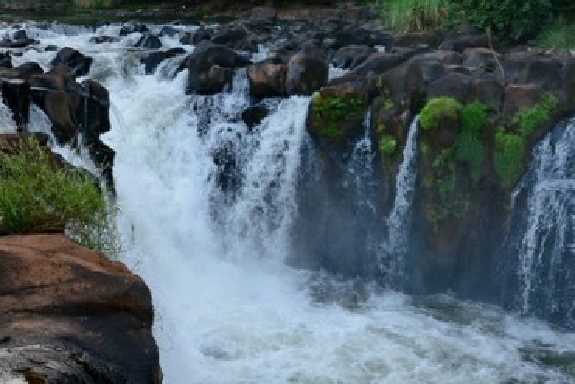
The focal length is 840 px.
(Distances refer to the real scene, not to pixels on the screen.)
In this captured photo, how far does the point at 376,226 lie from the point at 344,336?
8.54 feet

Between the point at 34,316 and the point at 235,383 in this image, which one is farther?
the point at 235,383

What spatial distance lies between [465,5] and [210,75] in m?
5.78

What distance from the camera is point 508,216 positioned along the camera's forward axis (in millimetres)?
10429

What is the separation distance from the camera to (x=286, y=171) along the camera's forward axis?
12.1 meters

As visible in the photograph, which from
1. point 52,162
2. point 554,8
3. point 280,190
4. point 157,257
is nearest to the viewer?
point 52,162

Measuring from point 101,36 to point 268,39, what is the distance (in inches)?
179

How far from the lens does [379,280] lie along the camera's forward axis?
1135 centimetres

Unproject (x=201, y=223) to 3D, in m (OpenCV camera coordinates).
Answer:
(-1.28, 0.46, 12.35)

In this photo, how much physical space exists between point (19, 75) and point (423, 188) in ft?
20.6

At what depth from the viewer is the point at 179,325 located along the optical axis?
8681mm

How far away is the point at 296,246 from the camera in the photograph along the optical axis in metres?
12.1

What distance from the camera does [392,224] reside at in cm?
1124

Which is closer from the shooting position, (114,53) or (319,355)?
(319,355)

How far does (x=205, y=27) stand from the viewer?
20.6 m

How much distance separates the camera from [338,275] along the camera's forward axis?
11.7 meters

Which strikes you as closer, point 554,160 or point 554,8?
point 554,160

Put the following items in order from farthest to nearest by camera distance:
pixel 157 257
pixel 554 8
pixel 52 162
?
pixel 554 8, pixel 157 257, pixel 52 162

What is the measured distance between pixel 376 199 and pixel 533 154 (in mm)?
2199

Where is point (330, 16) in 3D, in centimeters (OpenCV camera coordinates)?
(104, -435, 2133)

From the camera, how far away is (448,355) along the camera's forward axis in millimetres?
8823

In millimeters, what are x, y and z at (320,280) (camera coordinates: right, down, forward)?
(452, 1218, 11475)

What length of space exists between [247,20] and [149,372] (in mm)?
17224
